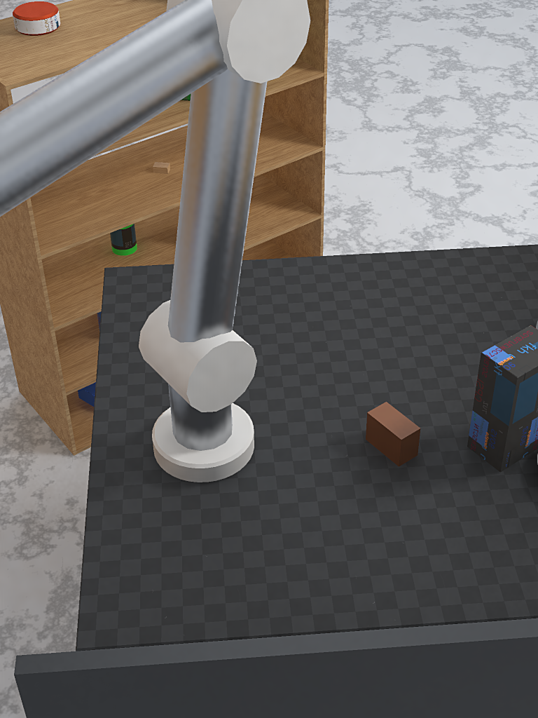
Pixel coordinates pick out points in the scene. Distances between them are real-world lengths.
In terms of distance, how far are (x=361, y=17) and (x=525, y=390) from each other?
3207 millimetres

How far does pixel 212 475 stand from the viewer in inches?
56.69

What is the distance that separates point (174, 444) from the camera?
1458 mm

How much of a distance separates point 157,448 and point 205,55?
57.3cm

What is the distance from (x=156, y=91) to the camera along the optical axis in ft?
3.516

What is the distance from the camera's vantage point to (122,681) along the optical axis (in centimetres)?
96.1

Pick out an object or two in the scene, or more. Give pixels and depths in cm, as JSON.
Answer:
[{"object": "block", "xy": [392, 433], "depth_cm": 144.7}]

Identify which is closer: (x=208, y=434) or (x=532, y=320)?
(x=208, y=434)

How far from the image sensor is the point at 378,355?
1.654 m

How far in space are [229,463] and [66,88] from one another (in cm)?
59.0

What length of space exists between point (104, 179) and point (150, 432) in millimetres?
897

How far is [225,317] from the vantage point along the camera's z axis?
1.326 metres

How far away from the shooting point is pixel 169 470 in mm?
1452

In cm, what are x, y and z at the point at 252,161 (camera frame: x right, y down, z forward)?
(-1.9, -22.7, 122.4)

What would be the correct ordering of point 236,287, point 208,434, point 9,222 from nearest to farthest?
point 236,287, point 208,434, point 9,222

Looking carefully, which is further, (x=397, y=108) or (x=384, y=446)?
(x=397, y=108)

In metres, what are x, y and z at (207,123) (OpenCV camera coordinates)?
(-0.068, -0.262, 1.180)

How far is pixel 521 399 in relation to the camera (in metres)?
1.384
